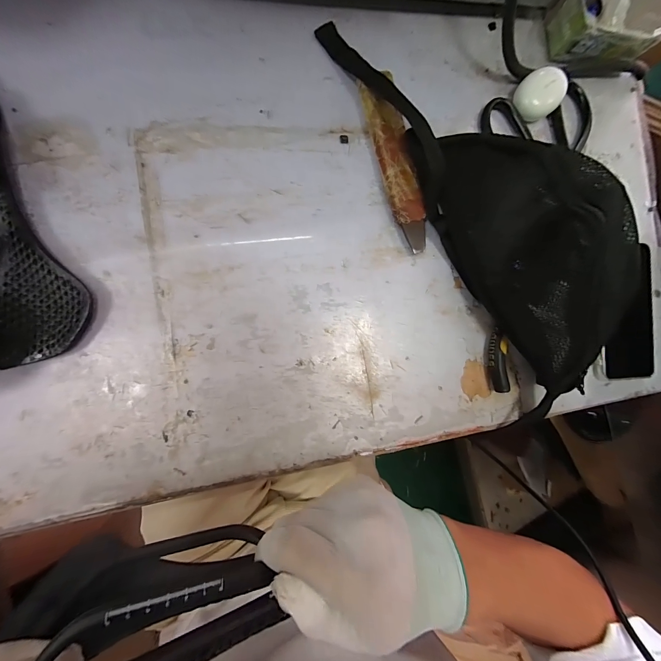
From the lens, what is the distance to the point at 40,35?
0.250 meters

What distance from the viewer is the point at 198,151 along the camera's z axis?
270 mm

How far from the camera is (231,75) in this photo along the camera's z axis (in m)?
0.278

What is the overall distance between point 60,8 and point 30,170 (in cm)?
15.1

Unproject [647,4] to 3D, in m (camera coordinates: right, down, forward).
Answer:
(0.369, -0.379, 0.329)

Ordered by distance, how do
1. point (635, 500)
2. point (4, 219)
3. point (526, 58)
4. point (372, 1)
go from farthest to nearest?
point (635, 500), point (526, 58), point (372, 1), point (4, 219)

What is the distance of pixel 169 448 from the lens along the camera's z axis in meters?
0.256

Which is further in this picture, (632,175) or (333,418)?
(632,175)

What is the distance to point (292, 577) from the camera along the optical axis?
15.8 centimetres

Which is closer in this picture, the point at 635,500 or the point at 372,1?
the point at 372,1

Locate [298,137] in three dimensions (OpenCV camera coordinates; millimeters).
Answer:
(-33, -196, 287)

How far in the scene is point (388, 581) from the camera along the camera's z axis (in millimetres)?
159

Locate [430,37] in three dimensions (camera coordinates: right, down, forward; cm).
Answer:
(11.2, -33.0, 31.8)

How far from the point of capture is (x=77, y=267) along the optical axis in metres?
0.249

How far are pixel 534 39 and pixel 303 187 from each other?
34.9cm

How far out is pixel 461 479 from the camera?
3.362 feet

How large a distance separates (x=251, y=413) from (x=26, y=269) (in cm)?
21.9

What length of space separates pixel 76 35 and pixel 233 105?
5.69 inches

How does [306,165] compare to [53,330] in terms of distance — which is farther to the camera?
[306,165]

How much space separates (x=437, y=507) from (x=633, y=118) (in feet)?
3.722

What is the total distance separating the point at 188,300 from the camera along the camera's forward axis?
0.866 feet

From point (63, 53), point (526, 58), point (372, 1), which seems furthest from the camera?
point (526, 58)

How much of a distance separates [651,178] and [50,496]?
0.729 meters
